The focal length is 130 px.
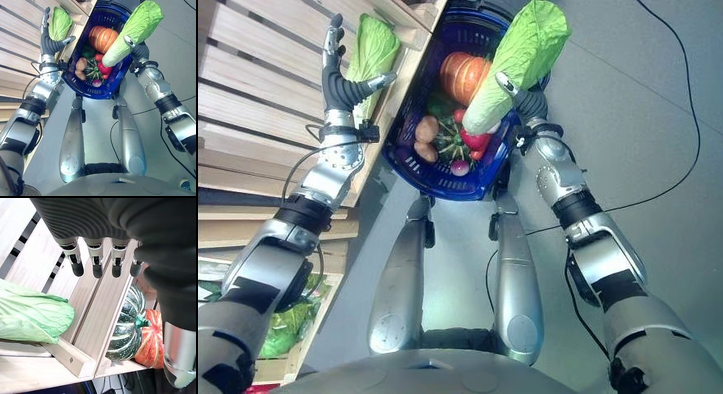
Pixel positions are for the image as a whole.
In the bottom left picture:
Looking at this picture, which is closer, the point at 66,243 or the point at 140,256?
the point at 140,256

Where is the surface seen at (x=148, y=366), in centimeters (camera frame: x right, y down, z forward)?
(16.7, 23.5, 40.5)

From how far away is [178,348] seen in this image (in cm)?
5.8

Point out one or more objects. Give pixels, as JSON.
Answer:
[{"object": "squash", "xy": [127, 328]}]

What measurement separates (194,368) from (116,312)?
17.4cm

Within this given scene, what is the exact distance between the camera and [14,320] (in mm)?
167

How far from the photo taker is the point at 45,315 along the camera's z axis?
201 mm

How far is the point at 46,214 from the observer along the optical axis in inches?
2.95

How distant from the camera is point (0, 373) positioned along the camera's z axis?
0.416 feet

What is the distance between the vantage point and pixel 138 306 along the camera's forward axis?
12.56 inches

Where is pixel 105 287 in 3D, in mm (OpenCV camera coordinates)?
(15, -17, 267)

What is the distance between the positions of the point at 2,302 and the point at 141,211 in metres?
0.172

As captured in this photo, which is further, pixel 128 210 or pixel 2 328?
pixel 2 328

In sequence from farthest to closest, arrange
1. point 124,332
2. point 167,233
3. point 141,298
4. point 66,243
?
point 141,298, point 124,332, point 66,243, point 167,233

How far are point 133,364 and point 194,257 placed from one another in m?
0.404

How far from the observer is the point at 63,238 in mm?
101

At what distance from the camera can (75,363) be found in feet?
0.641

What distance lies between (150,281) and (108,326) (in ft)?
0.584
